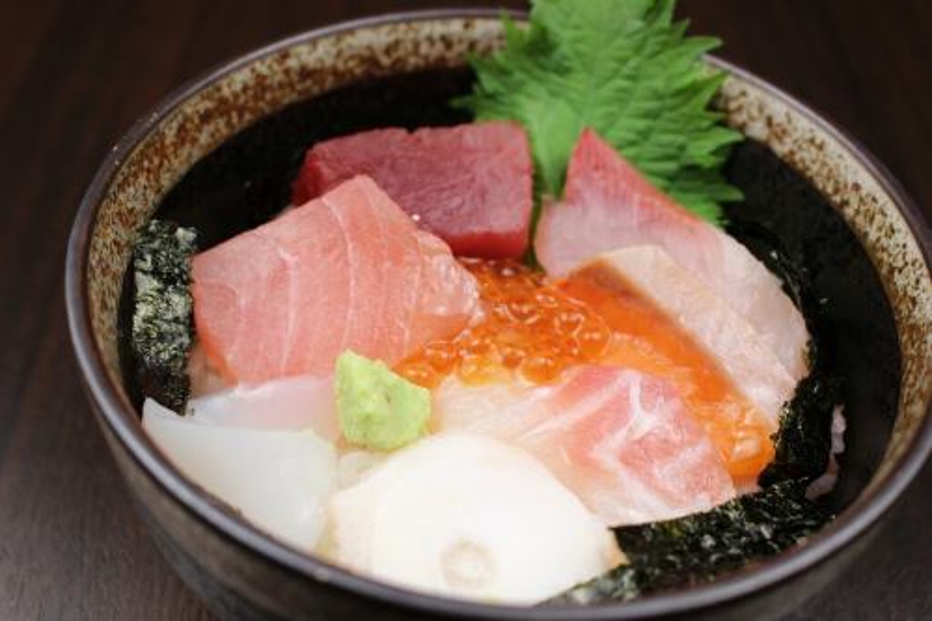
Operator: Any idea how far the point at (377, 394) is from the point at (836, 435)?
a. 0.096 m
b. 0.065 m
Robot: a. 0.096 m
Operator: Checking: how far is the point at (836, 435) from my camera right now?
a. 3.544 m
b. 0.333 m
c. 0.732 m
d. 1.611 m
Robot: b. 0.333 m
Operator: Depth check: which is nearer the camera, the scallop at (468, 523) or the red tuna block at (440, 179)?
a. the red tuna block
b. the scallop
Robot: b. the scallop
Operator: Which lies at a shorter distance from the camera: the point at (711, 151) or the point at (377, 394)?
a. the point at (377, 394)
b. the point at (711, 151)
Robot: a. the point at (377, 394)
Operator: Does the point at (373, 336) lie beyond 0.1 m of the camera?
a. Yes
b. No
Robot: a. Yes
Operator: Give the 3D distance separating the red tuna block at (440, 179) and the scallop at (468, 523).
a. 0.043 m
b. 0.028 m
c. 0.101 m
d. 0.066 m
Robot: c. 0.101 m
